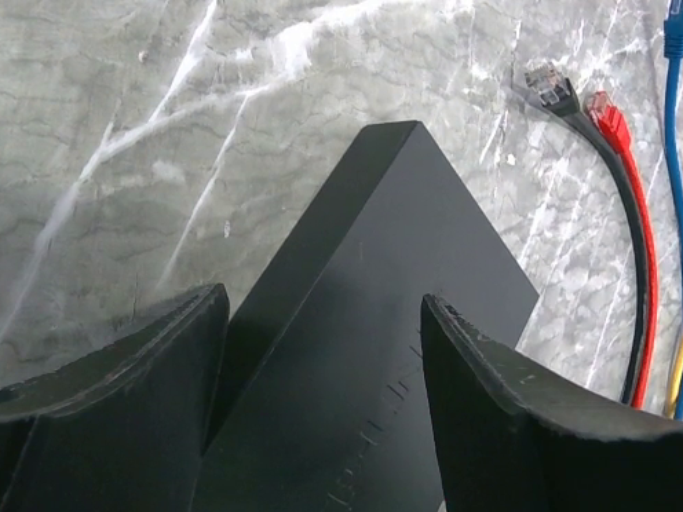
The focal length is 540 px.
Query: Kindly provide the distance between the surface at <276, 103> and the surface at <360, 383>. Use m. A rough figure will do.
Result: ~0.09 m
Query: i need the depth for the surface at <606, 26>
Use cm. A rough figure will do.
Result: About 28 cm from the camera.
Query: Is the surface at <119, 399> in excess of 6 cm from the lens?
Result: Yes
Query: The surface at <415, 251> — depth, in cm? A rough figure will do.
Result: Maybe 17 cm.
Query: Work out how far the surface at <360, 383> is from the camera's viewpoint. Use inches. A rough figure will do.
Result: 6 in, roughly.
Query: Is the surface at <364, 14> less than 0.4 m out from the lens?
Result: Yes
